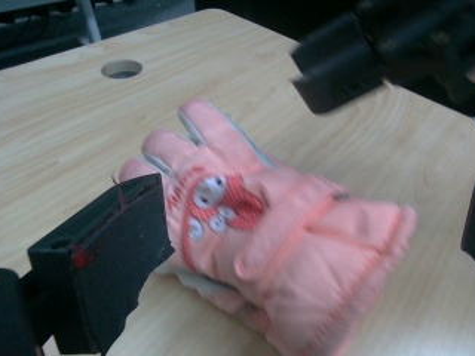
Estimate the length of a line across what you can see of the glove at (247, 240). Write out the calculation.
True span ≈ 10.2 cm
Opposite edges: (214, 304), (285, 168)
Apparent span = sqrt((285 - 214)^2 + (304 - 168)^2) = 153 px
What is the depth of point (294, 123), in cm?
37.7
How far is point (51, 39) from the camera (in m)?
1.508
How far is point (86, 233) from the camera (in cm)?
6.1
